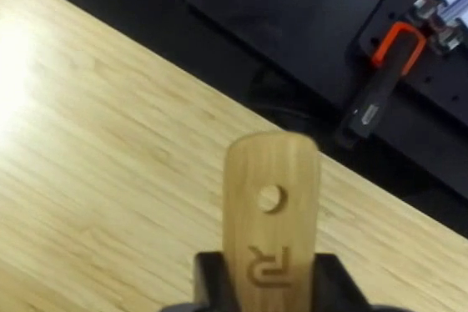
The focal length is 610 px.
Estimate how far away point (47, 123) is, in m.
0.364
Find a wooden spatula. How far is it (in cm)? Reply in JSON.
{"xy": [271, 160], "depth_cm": 15.3}
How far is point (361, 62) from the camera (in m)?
0.499
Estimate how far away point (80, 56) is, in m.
0.372
